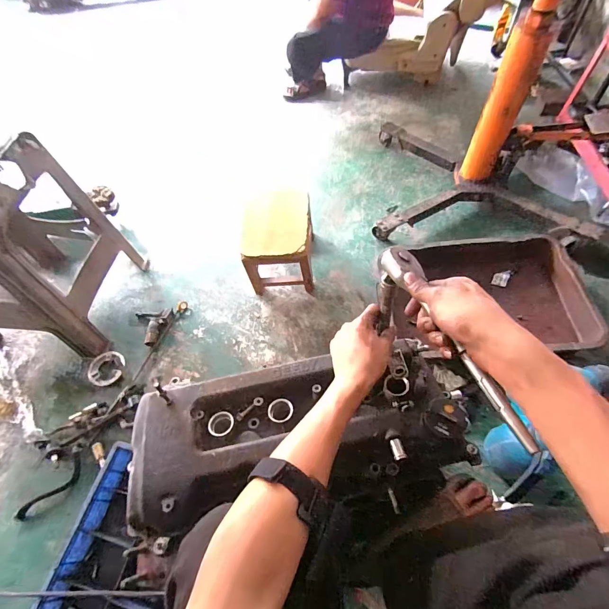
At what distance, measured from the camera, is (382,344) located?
17.85 inches

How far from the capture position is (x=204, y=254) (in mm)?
1492

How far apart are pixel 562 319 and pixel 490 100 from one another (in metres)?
0.781

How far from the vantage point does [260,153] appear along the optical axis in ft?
5.850

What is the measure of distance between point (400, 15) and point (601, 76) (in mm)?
1063

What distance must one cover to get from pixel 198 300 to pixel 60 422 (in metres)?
0.591

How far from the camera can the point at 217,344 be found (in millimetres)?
1239

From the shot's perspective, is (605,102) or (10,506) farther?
(605,102)

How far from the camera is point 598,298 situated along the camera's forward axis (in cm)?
124.3

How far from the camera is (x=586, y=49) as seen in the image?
1.934 meters

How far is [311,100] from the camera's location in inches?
83.29

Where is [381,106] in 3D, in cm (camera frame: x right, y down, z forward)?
(42.8, -109.6, 194.3)

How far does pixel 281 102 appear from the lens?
209.1 centimetres

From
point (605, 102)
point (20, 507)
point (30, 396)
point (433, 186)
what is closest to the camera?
point (20, 507)

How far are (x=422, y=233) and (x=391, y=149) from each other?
574mm

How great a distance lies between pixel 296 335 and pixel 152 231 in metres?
0.864

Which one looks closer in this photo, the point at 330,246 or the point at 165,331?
the point at 165,331

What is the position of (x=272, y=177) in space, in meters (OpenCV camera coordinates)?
(-0.153, -0.608, 1.680)

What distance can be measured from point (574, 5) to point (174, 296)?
2490 mm

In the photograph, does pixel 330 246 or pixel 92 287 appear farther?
pixel 330 246

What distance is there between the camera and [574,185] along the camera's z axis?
4.867 feet

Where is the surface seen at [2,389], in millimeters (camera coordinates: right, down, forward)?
(-1010, 283, 1176)

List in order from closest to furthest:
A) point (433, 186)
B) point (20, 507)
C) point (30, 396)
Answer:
point (20, 507), point (30, 396), point (433, 186)
